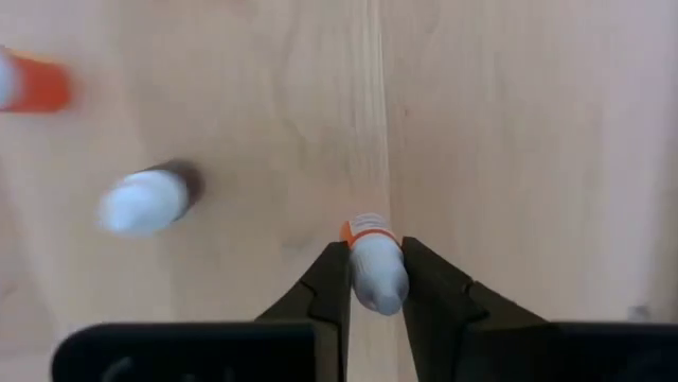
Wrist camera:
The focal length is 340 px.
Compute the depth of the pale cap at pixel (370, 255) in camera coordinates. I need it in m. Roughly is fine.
0.09 metres
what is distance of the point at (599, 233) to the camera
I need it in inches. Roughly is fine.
6 inches
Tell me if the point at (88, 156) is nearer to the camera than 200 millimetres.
yes
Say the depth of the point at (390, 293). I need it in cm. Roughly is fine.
8 centimetres
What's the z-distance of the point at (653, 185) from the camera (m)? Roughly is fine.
0.15 metres
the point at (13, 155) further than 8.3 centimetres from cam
yes
